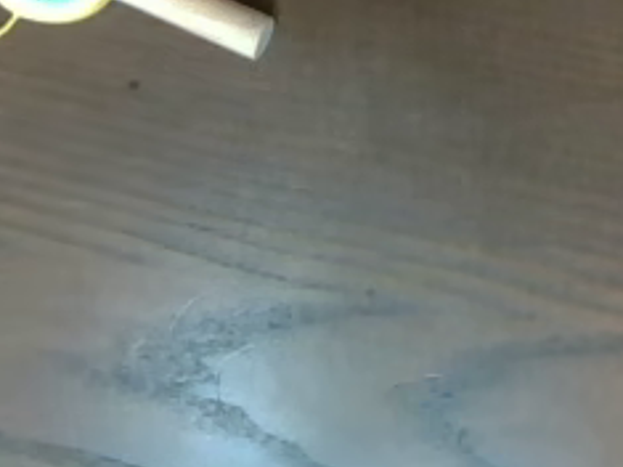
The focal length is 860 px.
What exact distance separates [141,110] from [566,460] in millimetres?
194

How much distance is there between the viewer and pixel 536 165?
0.962 feet

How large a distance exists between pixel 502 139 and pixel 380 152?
42mm

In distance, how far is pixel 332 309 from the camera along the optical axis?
305 millimetres

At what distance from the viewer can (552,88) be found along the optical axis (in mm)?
289

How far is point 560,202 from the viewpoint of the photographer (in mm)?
295

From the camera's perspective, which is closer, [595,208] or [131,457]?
[595,208]

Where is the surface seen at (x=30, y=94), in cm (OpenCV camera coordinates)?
(-9.5, -4.8, 29.8)

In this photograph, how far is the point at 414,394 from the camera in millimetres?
308

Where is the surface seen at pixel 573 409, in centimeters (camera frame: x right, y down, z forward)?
(9.4, 6.3, 30.6)

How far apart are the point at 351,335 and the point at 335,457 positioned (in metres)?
0.045

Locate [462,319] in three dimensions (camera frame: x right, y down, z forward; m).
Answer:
(0.054, 0.030, 0.303)

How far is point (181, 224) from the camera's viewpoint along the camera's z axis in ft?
0.992

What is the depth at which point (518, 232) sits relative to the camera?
11.70 inches

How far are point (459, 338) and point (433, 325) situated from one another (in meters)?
0.011

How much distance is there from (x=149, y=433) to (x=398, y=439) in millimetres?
88

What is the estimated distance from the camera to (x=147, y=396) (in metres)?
0.313

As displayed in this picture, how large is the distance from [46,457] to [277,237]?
0.113 m

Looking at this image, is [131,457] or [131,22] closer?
[131,22]

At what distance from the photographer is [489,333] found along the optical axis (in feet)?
0.995
